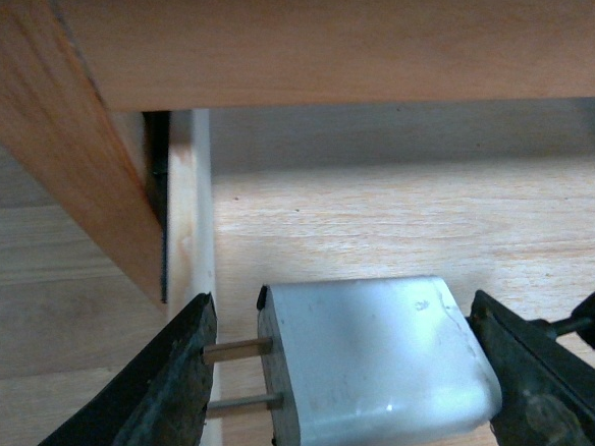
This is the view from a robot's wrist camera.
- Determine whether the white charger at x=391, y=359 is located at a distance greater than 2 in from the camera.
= Yes
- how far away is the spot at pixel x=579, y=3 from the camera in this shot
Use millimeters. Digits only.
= 97
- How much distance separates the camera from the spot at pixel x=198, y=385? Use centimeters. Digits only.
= 8.8
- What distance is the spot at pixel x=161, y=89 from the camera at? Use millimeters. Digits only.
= 106
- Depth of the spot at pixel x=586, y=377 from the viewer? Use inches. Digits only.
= 2.8
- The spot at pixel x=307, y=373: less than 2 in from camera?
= No
